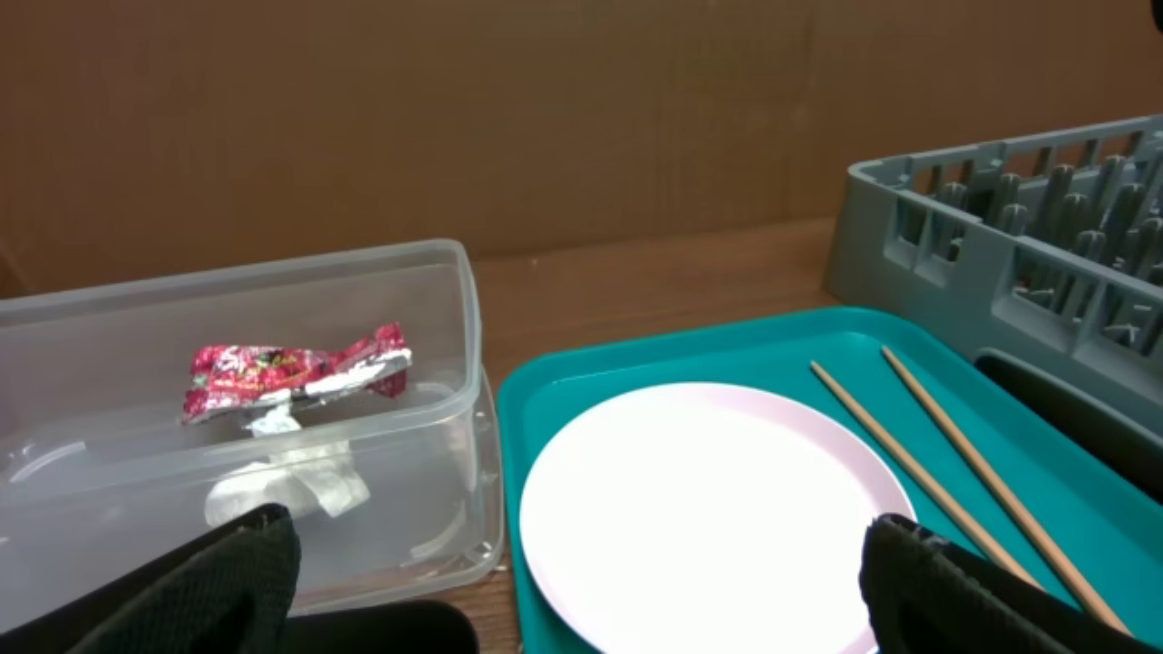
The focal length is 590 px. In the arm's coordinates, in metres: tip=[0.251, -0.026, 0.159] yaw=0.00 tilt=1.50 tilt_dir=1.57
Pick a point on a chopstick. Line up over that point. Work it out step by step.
Chopstick: at (1056, 556)
Spot straight below the gripper: below the picture
Error right in the picture: about 0.207 m
Error up in the picture: about 0.113 m
Picture right, in the arm's axes = (cos(yaw), sin(yaw)) = (cos(0.00), sin(0.00)) = (1.000, 0.000)
Picture up, in the arm's axes = (-sin(yaw), cos(yaw)) = (0.000, 1.000)
Move = error right * picture right + error up * picture up = 0.207 * (1.000, 0.000) + 0.113 * (0.000, 1.000) = (0.207, 0.113) m
Goal = tip + move = (0.251, -0.026) + (0.207, 0.113) = (0.458, 0.087) m
Length of the move = sqrt(0.207^2 + 0.113^2) = 0.236 m
Already lined up (within 0.02 m)? 0.236 >= 0.02, so no
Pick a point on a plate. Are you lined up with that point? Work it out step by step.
Plate: at (704, 498)
Spot straight below the gripper: below the picture
Error right in the picture: about 0.055 m
Error up in the picture: about 0.158 m
Picture right, in the arm's axes = (cos(yaw), sin(yaw)) = (cos(0.00), sin(0.00)) = (1.000, 0.000)
Picture up, in the arm's axes = (-sin(yaw), cos(yaw)) = (0.000, 1.000)
Move = error right * picture right + error up * picture up = 0.055 * (1.000, 0.000) + 0.158 * (0.000, 1.000) = (0.055, 0.158) m
Goal = tip + move = (0.251, -0.026) + (0.055, 0.158) = (0.306, 0.132) m
Length of the move = sqrt(0.055^2 + 0.158^2) = 0.167 m
Lined up (within 0.02 m)? 0.167 >= 0.02, so no
